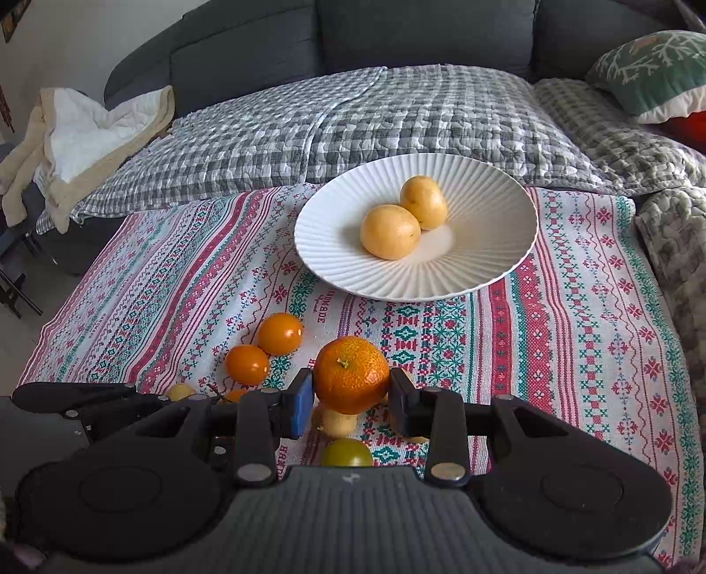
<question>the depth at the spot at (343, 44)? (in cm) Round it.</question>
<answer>It's 67 cm away.</answer>
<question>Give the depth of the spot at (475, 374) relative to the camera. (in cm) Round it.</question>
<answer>Estimated at 20 cm.</answer>
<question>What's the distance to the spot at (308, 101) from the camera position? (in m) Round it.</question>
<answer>The camera is 0.51 m from the spot at (308, 101).</answer>
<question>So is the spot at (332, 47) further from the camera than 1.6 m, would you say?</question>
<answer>No.</answer>
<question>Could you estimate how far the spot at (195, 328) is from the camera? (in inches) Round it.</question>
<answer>Close to 11 in.</answer>
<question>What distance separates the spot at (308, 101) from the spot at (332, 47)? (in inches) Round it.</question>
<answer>Around 14 in.</answer>
